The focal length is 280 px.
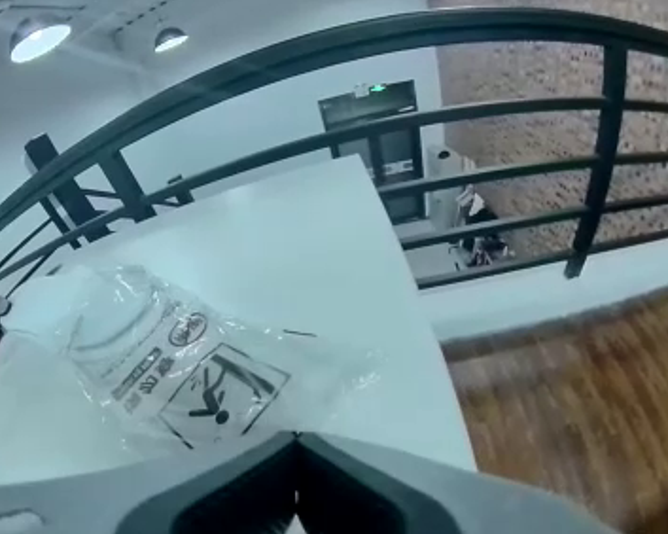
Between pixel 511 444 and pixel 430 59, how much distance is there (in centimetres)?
666.8

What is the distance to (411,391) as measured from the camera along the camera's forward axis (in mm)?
155

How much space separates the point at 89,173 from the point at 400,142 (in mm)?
6145

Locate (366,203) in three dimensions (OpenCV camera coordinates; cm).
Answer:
(3.9, -7.6, 34.2)

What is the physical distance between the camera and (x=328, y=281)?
24.6 centimetres

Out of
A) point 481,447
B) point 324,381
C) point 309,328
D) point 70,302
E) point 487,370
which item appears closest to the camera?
point 324,381

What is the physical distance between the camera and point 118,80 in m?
3.778

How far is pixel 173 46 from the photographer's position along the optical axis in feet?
13.799

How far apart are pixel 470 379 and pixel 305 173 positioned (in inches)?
34.14

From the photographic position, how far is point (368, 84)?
539.8 cm

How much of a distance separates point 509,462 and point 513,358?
372mm

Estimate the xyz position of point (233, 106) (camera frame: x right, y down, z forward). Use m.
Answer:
(-1.908, -3.212, 5.103)

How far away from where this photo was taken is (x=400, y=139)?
6.348 m

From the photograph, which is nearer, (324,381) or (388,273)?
(324,381)

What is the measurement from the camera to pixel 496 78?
3.482 m

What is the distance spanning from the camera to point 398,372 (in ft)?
0.545

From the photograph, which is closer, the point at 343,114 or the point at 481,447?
the point at 481,447

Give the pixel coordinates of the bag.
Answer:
(163, 353)
